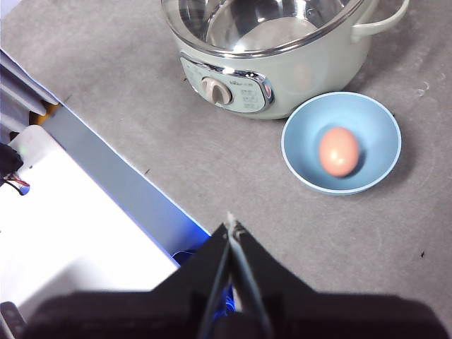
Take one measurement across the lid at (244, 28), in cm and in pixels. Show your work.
Actual size: about 16.9 cm
Endpoints: (171, 28), (333, 28)
Size in the image = 333 - 171 = 162 px
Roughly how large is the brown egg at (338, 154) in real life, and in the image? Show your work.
Actual size: about 5.6 cm
Endpoints: (338, 127), (338, 176)
Size in the image = 176 - 127 = 49 px
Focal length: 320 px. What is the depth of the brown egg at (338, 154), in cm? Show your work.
Depth = focal length * actual size / size in the image = 320 * 5.6 / 49 = 36.6 cm
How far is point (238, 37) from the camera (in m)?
0.451
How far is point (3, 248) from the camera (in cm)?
46.1
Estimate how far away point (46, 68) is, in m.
0.581
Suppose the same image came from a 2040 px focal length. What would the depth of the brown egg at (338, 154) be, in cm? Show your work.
Depth = focal length * actual size / size in the image = 2040 * 5.6 / 49 = 233.1 cm
